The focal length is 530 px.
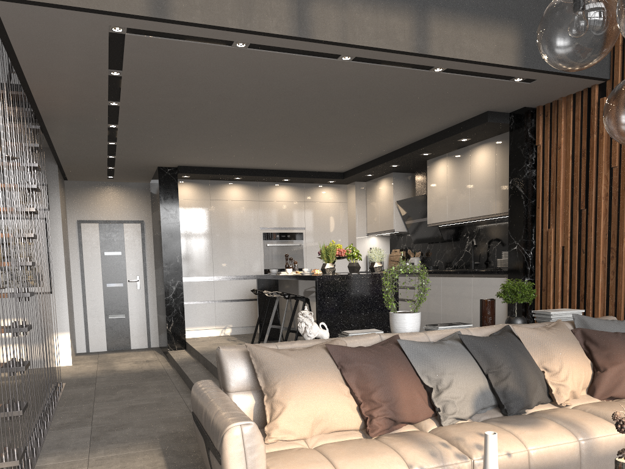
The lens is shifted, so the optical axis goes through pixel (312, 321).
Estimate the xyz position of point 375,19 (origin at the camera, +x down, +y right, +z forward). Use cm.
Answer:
(-196, 41, 347)

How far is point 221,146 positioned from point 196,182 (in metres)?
1.70

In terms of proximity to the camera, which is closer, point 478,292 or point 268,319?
point 478,292

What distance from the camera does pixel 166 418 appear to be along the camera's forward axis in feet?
14.7

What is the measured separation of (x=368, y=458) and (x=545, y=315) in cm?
236

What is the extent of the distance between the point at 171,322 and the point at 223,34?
4.80 meters

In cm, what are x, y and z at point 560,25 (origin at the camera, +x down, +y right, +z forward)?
(-88, 74, 159)

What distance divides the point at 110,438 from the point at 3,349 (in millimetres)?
3902

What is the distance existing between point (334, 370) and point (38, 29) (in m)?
2.61

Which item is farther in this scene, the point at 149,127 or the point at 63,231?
the point at 63,231

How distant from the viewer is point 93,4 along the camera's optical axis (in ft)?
9.45

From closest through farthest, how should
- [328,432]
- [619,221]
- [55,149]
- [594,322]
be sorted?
[328,432]
[594,322]
[619,221]
[55,149]

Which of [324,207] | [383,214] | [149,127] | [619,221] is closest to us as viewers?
[619,221]

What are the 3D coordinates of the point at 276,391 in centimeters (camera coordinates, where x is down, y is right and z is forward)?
(35, -18, 266)

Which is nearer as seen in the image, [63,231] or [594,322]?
[594,322]

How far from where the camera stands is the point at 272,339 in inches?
290

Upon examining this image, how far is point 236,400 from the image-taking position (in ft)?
9.27

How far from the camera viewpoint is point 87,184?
8213mm

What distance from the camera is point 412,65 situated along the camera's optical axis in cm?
383

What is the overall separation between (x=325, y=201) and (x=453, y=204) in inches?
105

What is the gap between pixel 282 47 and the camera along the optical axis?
3.45 m

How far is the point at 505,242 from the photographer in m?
6.15

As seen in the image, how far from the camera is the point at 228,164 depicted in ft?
23.7
